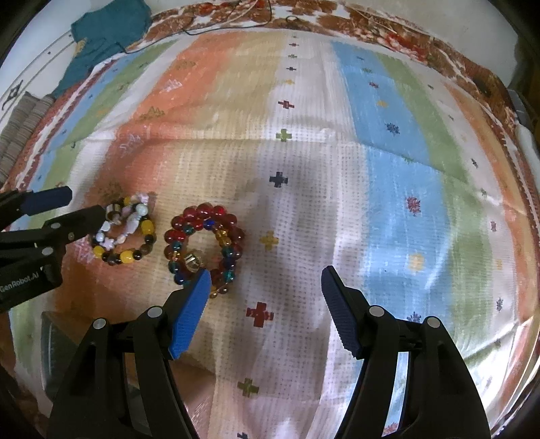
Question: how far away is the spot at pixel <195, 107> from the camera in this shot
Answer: 229 millimeters.

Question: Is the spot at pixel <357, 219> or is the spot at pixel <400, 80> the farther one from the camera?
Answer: The spot at pixel <400, 80>.

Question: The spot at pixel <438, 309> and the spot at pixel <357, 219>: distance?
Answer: 128 millimeters.

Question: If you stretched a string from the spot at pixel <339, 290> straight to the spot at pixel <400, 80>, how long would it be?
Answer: 434 millimeters.

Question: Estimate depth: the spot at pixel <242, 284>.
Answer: 151 millimeters.

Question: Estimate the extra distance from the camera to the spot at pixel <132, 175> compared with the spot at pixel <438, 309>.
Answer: 52 millimeters.

